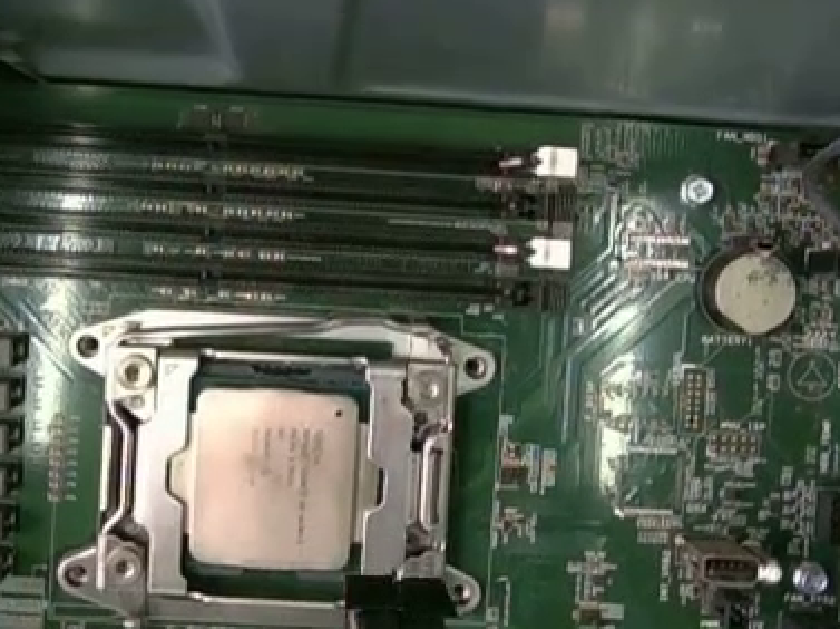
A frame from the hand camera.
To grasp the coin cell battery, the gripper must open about 23 millimeters.
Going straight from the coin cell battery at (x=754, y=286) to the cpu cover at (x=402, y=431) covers 92 millimeters.
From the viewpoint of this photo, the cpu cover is 208 millimeters away.
